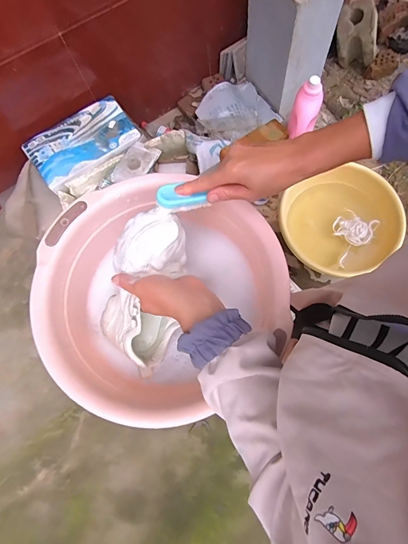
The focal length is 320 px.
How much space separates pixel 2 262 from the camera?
1568mm

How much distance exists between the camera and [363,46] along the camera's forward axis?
156.4 centimetres

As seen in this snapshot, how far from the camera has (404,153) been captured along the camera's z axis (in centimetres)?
33.6

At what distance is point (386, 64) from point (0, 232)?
6.932 feet

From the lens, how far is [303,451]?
242 millimetres

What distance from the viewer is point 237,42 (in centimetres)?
147.8

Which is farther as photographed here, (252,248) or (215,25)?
(215,25)

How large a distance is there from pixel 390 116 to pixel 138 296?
361 mm

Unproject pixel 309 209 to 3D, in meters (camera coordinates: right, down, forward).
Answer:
(0.340, -0.200, 0.993)

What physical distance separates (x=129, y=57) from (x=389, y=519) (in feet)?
5.724

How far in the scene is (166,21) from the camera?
1395mm

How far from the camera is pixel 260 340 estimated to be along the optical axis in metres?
0.382

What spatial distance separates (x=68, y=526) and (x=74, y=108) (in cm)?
159.7

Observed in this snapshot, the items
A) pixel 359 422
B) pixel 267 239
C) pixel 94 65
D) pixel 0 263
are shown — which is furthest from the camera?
pixel 0 263

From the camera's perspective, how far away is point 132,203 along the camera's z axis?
545mm

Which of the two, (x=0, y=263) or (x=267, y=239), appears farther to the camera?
(x=0, y=263)

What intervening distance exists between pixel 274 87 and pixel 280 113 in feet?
0.409

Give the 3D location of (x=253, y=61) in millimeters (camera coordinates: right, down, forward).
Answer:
(243, -992, 1476)

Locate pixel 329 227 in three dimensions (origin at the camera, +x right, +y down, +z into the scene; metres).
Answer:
(0.403, -0.142, 0.989)

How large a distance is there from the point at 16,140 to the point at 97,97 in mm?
398

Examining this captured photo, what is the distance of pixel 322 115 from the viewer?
159.1cm

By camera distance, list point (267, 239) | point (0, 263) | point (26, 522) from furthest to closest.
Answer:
point (0, 263), point (26, 522), point (267, 239)

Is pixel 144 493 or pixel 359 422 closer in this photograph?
pixel 359 422
